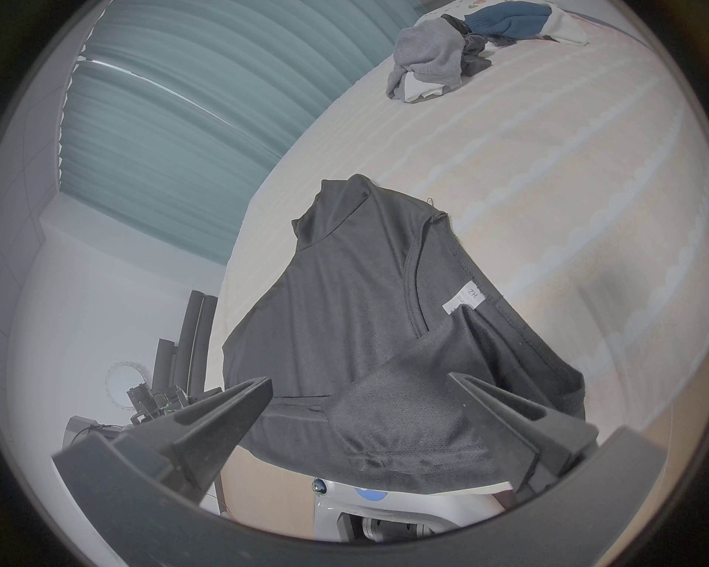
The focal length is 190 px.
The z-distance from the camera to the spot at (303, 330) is 27.0 centimetres.
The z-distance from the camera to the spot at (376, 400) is 14.6 centimetres.
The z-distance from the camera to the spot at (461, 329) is 12.7 centimetres.
